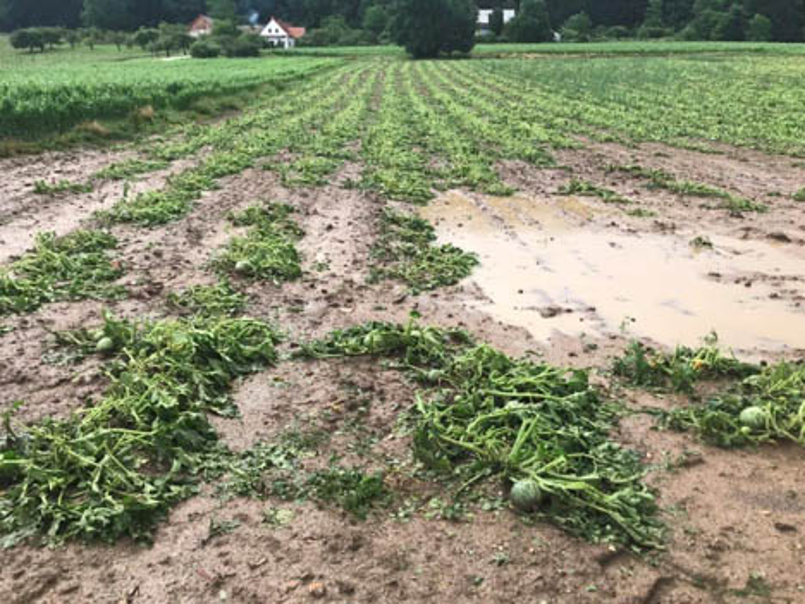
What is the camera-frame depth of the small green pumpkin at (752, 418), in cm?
475.0
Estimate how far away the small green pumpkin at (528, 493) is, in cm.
390.8
